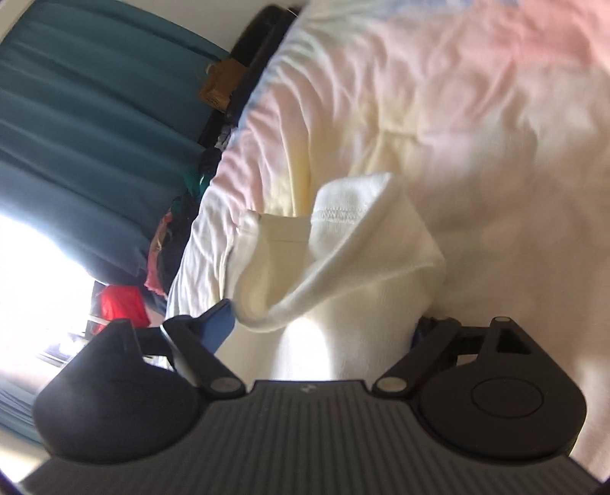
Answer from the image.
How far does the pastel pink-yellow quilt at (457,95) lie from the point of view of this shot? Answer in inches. approximately 7.0 inches
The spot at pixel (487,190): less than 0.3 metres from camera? yes
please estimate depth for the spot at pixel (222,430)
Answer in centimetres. approximately 4.2 centimetres
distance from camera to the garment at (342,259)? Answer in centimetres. approximately 11.8 centimetres
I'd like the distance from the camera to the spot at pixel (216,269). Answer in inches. approximately 16.9 inches
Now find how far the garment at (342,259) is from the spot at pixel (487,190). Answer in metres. approximately 0.099 metres
